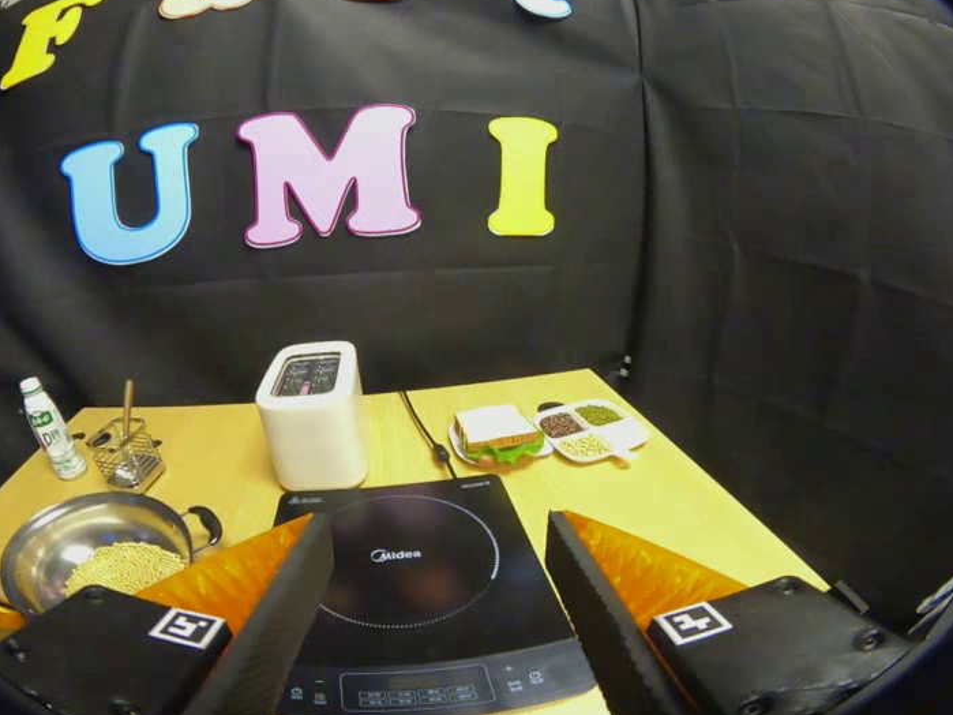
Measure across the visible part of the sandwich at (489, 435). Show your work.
Actual size ≈ 12.1 cm
Edges: (458, 435), (543, 435)
Apparent size = 543 - 458 = 85 px
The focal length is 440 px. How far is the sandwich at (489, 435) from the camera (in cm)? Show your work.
Distance from the camera = focal length · actual size / apparent size = 440 · 12.1 / 85 = 62.6 cm
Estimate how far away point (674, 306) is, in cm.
98.2
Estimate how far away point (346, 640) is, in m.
0.270
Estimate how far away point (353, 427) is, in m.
0.556
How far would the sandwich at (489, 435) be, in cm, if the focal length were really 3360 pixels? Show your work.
Distance from the camera = focal length · actual size / apparent size = 3360 · 12.1 / 85 = 478.3 cm
